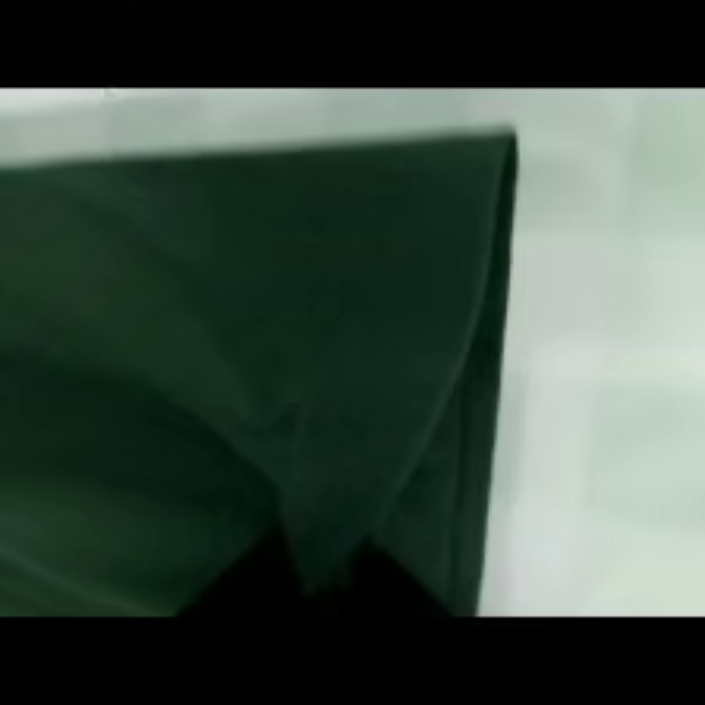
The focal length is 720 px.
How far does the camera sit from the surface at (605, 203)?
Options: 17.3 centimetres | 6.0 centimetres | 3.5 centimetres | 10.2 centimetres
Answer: 17.3 centimetres
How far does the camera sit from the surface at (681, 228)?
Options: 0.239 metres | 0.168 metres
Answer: 0.168 metres
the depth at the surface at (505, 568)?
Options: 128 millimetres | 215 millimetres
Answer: 215 millimetres
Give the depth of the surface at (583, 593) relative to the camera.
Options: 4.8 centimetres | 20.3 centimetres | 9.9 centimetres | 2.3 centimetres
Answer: 20.3 centimetres
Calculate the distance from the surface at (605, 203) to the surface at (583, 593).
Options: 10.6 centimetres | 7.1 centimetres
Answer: 10.6 centimetres
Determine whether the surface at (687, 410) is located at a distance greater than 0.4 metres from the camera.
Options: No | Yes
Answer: No
